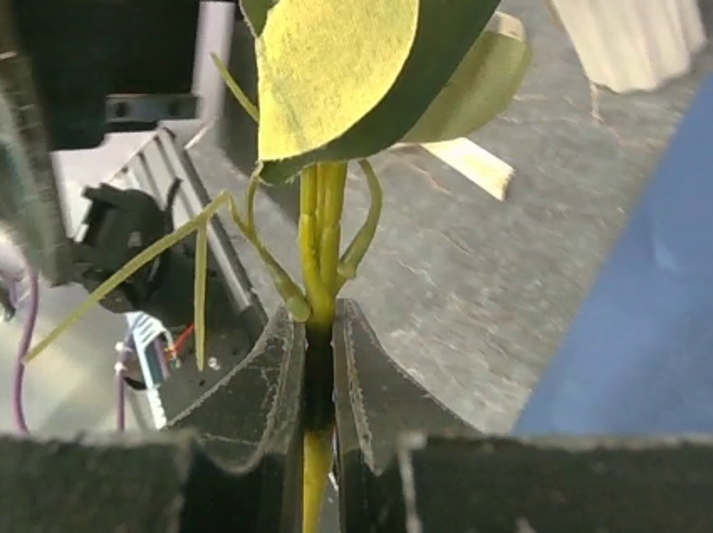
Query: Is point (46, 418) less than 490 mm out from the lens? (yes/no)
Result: No.
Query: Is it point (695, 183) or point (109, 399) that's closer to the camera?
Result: Point (695, 183).
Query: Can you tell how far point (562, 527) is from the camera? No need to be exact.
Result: Approx. 32 mm.
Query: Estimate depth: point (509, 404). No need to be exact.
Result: Approx. 412 mm.
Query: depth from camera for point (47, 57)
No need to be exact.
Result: Approx. 192 mm.
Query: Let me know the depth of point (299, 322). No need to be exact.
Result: Approx. 127 mm.
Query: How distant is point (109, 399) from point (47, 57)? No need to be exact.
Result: Approx. 494 mm.
